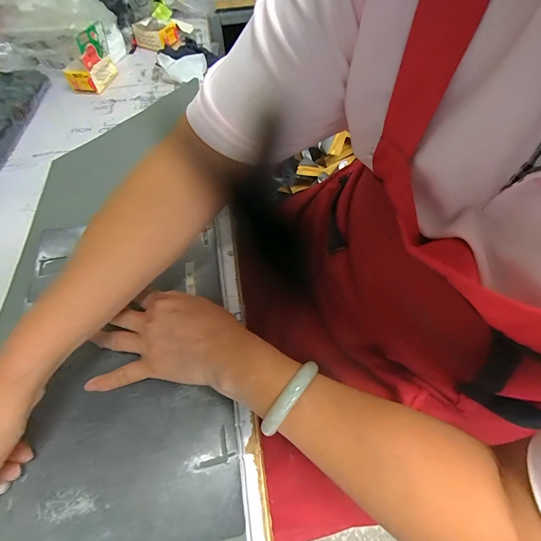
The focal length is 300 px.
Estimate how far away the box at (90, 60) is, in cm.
65.0
